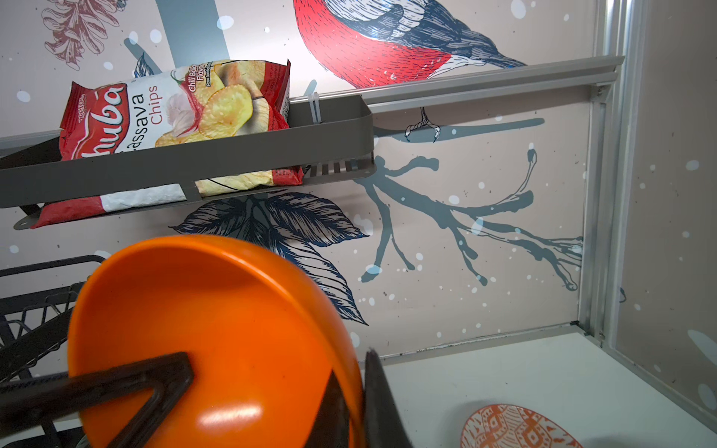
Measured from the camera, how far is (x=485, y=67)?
0.401 m

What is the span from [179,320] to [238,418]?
5.2 centimetres

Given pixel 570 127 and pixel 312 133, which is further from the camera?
pixel 570 127

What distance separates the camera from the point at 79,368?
0.095 m

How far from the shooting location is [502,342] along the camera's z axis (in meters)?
0.462

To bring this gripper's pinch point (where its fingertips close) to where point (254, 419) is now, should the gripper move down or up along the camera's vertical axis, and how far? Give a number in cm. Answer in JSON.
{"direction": "down", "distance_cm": 3.7}

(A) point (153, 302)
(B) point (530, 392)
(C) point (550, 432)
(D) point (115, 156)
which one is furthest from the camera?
(B) point (530, 392)

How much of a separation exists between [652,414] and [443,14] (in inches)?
22.57

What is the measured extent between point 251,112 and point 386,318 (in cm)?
39.3

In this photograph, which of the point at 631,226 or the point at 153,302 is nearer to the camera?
the point at 153,302

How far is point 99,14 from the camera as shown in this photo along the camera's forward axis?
1.194ft

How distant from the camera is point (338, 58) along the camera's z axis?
39.3 cm

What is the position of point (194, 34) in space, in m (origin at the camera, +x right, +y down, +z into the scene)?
(-0.245, -0.262, 0.378)

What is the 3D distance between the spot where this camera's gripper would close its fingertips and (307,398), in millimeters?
36

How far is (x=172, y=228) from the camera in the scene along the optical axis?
16.89 inches

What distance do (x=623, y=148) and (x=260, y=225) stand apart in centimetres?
60.2

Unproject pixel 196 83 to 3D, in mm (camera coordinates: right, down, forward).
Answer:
(-181, -146, 285)

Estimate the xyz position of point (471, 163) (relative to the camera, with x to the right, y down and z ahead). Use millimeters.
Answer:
(197, -92, 434)

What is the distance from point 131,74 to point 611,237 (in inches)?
32.15

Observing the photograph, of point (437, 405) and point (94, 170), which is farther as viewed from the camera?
point (437, 405)

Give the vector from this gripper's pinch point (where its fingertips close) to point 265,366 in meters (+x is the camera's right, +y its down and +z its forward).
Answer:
(-0.043, 0.015, 0.025)

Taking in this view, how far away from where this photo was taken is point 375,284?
0.471 meters

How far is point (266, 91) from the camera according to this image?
0.299 m

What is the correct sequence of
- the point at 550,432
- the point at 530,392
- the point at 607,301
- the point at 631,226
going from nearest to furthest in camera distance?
the point at 550,432 → the point at 530,392 → the point at 631,226 → the point at 607,301

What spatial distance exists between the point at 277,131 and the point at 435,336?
1.472 ft

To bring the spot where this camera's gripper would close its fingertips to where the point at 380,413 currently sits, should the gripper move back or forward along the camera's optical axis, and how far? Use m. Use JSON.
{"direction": "back", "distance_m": 0.029}

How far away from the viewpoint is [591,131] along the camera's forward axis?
16.50 inches
